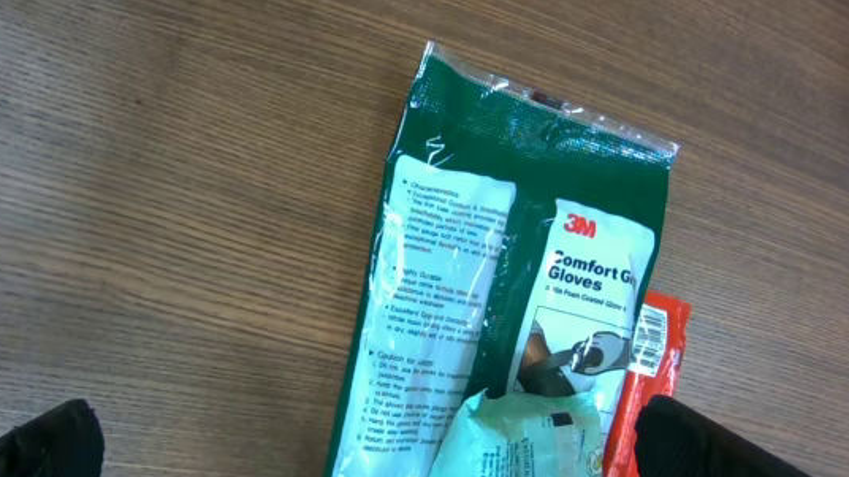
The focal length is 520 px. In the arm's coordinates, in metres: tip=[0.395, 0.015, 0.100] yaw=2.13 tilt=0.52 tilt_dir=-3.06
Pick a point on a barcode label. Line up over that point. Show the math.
Barcode label: pixel (651, 324)
Going straight down, the gripper lands at: (296, 332)
Gap right in the image ~ 0.163 m
Gap up in the image ~ 0.001 m
Image right, in the arm's axes = (cos(yaw), sin(yaw)) = (cos(2.13), sin(2.13)) = (-0.531, 0.848)
Image up, in the arm's axes = (-sin(yaw), cos(yaw)) = (-0.848, -0.531)
Move = gap right * image right + gap up * image up = 0.163 * (-0.531, 0.848) + 0.001 * (-0.848, -0.531) = (-0.087, 0.138) m
New position = tip + move = (0.395, 0.015) + (-0.087, 0.138) = (0.308, 0.153) m
Distance to move = sqrt((-0.087)**2 + 0.138**2) = 0.163 m
Lined up to begin with (within 0.02 m)? 0.163 >= 0.02, so no
